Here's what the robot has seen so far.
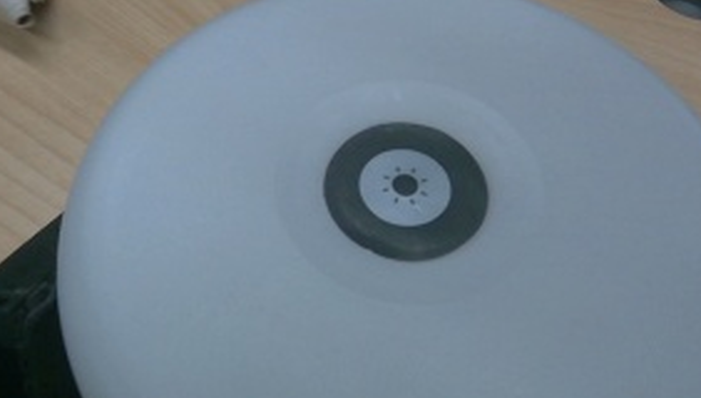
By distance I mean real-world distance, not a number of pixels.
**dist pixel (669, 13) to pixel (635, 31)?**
It's about 2.6 cm.

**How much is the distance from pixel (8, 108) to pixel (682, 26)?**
It comes to 32.2 cm.

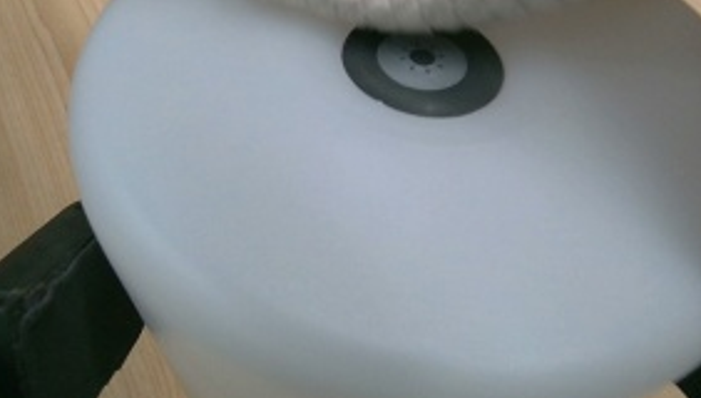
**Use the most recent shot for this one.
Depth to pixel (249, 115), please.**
Maybe 6.0 cm.

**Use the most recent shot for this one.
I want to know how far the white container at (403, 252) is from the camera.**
Close to 5.3 cm.

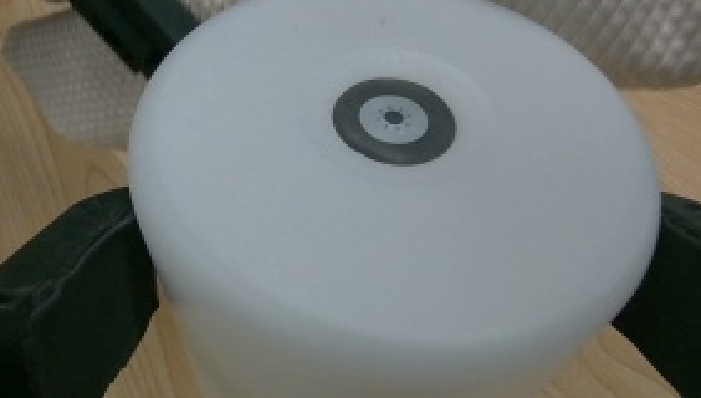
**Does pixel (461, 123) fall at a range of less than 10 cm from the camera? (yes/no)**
yes

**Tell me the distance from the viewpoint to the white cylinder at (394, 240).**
Estimated at 6.5 cm.

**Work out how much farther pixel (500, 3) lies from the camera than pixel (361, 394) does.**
My estimate is 3.8 cm.

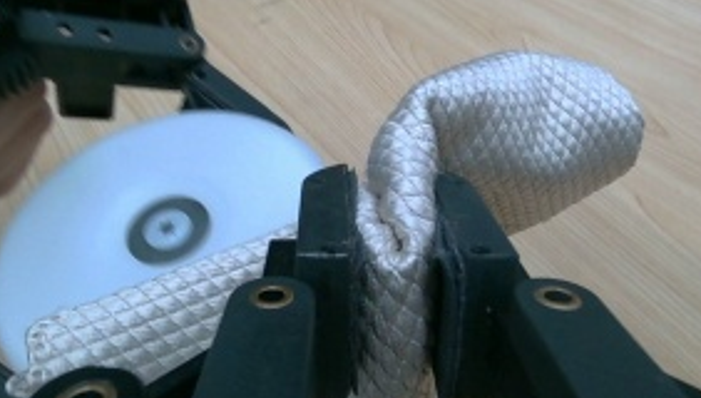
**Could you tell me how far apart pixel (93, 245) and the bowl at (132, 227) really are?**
~0.9 cm

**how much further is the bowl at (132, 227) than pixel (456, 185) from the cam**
2.8 cm farther.

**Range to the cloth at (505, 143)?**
It's about 10.5 cm away.

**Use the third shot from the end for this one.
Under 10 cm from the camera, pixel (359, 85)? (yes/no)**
yes

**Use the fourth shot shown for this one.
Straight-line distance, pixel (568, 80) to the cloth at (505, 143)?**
approx 1.8 cm

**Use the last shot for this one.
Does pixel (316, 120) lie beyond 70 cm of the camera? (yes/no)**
no

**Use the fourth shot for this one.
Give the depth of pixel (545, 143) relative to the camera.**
The depth is 10.5 cm.

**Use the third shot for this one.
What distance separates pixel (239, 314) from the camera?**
I'd say 6.1 cm.

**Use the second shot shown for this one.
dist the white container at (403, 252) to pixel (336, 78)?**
roughly 2.3 cm

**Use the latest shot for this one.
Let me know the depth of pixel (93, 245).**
That's 12.1 cm.

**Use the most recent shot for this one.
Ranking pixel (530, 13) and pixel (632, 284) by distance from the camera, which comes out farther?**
Pixel (530, 13) is farther.

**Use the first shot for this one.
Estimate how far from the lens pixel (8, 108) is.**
23.4 cm.

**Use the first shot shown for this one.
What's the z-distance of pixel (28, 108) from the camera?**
The depth is 23.4 cm.

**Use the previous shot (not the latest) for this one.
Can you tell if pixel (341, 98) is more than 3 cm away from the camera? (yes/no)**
yes

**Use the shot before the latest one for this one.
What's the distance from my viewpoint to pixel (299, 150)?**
About 7.1 cm.

